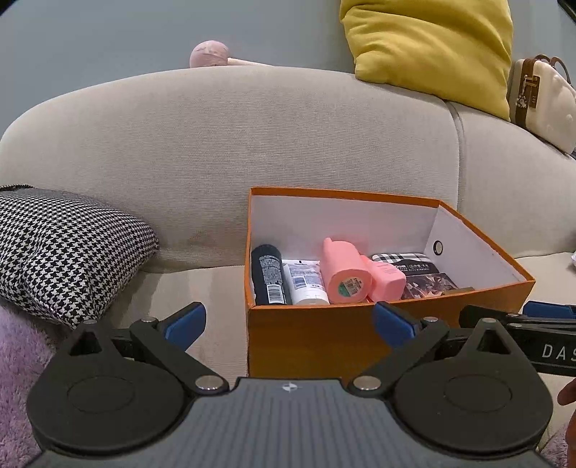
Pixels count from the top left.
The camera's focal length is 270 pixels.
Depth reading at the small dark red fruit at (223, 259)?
I can't see the small dark red fruit here.

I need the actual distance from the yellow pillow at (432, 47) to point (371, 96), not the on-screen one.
16.3 cm

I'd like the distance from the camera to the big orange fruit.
I can't spot any big orange fruit.

